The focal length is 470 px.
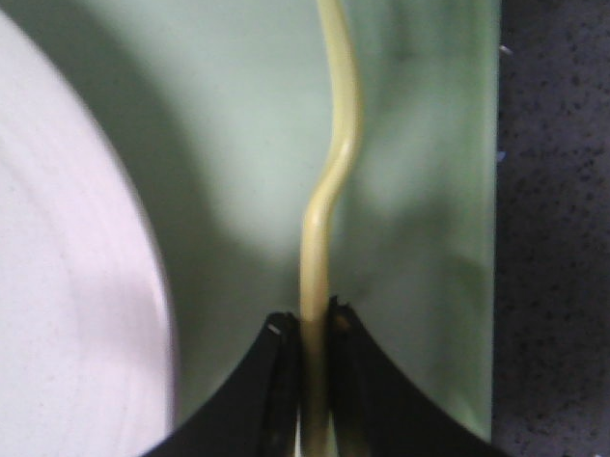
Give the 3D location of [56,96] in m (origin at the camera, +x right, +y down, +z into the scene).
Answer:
(-0.053, -0.028, 0.102)

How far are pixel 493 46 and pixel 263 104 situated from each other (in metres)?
0.061

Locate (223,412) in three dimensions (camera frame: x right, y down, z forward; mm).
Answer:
(-12, 28, 74)

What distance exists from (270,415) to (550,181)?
0.096m

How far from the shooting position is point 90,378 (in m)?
0.138

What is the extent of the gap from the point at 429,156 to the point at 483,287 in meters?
0.038

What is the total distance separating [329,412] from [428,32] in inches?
3.84

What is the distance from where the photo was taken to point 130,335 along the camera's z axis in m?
0.126

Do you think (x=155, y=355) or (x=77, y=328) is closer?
(x=155, y=355)

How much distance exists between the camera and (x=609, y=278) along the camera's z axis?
0.420 ft

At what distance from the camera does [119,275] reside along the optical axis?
123 mm

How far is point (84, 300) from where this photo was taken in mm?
133

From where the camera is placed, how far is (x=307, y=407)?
0.362 feet

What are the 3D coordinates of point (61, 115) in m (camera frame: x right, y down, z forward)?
(-0.053, -0.025, 0.104)

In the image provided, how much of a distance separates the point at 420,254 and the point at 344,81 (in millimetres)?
50

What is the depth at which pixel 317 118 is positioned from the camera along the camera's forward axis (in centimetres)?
12.7

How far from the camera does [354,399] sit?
0.268 ft

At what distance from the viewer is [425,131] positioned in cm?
12.5

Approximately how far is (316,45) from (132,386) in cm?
10.2

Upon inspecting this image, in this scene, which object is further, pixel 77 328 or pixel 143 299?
pixel 77 328
